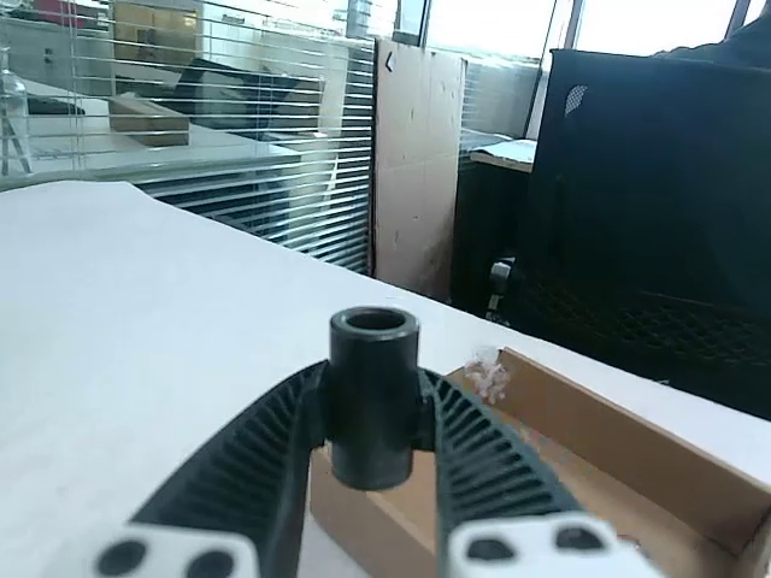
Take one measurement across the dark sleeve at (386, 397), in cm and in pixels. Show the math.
Actual size ≈ 1.9 cm
Edge pixels: (329, 398), (420, 397)
Apparent size = √((420 - 329)² + (398 - 397)²) = 91 px
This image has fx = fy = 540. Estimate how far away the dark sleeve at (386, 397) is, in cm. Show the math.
Depth = focal length · actual size / apparent size = 540 · 1.9 / 91 = 11.3 cm
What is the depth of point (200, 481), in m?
0.089
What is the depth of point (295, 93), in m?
1.092
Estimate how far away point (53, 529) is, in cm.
22.8
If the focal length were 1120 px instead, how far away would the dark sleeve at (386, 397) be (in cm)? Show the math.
Depth = focal length · actual size / apparent size = 1120 · 1.9 / 91 = 23.4 cm
